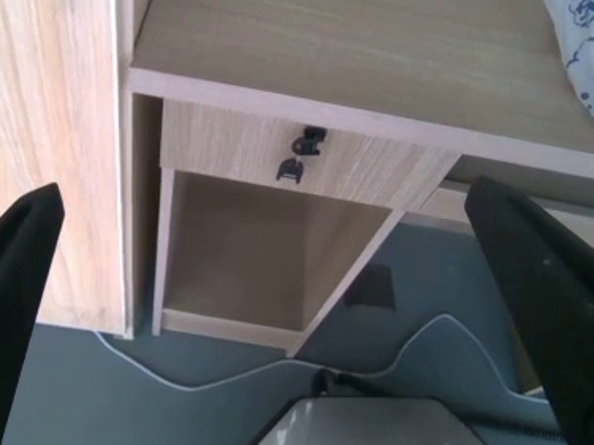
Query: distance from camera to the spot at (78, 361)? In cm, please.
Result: 94.9
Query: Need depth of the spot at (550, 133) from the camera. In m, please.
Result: 0.509
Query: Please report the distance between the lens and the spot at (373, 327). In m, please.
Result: 1.136
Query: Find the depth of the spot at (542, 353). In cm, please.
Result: 11.1
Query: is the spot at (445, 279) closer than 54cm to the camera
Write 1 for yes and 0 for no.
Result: 0
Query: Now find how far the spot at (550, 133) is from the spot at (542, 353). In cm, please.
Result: 44.8
